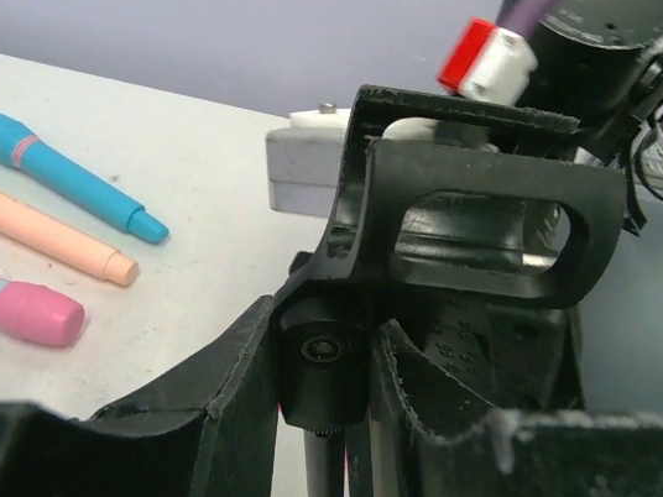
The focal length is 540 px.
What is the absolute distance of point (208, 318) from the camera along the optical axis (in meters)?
0.511

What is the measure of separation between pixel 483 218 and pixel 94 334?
44.1 cm

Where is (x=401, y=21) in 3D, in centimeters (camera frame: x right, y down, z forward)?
(9.0, -29.1, 68.4)

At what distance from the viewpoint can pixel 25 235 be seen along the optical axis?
1.630ft

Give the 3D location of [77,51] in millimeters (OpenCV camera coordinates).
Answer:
(-344, -267, 728)

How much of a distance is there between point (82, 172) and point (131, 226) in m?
0.080

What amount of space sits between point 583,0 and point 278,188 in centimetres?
11.5

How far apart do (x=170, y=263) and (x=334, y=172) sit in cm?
42.4

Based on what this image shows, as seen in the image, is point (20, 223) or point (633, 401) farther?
point (633, 401)

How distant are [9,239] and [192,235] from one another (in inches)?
6.69

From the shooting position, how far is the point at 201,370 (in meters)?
0.092

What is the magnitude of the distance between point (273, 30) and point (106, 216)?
33.5 cm

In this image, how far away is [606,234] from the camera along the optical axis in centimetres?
9.2

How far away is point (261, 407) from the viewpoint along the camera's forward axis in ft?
0.339

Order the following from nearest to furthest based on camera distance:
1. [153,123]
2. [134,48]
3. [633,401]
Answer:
[633,401]
[153,123]
[134,48]

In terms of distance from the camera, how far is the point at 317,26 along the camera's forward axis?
2.275 feet

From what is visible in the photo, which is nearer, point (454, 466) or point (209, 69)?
point (454, 466)

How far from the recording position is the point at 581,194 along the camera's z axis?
90 mm

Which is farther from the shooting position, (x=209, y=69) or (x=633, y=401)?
(x=209, y=69)

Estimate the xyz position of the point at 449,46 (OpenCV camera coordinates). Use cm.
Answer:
(15.7, -26.8, 70.5)

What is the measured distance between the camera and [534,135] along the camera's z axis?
0.345 ft

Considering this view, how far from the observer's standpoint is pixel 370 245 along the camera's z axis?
0.325 feet

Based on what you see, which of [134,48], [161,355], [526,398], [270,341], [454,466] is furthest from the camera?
[134,48]
